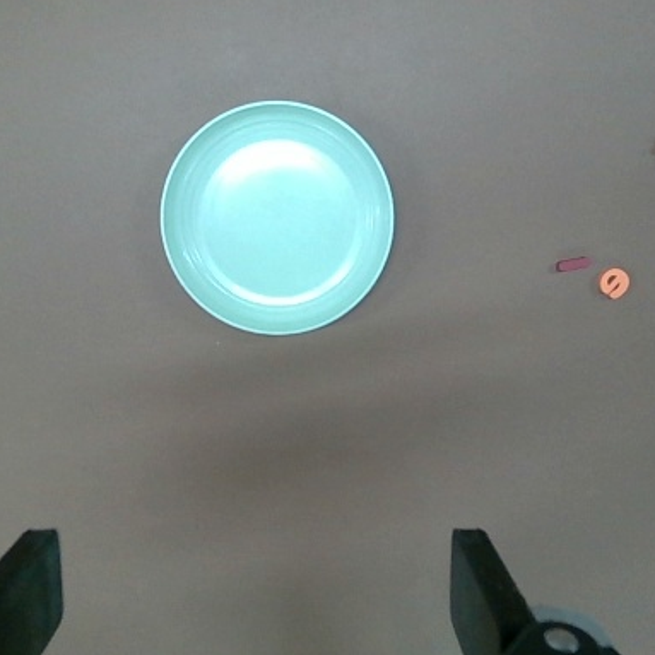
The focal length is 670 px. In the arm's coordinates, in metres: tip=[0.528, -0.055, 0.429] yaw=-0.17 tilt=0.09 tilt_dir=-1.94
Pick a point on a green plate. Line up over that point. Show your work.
Green plate: pixel (277, 200)
Where the gripper would land: (296, 276)
Error right in the image ≈ -0.015 m
Error up in the image ≈ 0.066 m
Image right, in the arm's axes = (cos(yaw), sin(yaw)) = (cos(-0.17), sin(-0.17)) = (0.986, -0.169)
Image up, in the arm's axes = (-sin(yaw), cos(yaw)) = (0.169, 0.986)
Move = error right × image right + error up × image up = -0.015 × (0.986, -0.169) + 0.066 × (0.169, 0.986) = (-0.004, 0.068) m
Goal = tip + move = (0.528, -0.055) + (-0.004, 0.068) = (0.524, 0.013) m
Distance to move = √((-0.004)² + 0.068²) = 0.068 m
Lined up to begin with (within 0.02 m)? 0.068 ≥ 0.02, so no
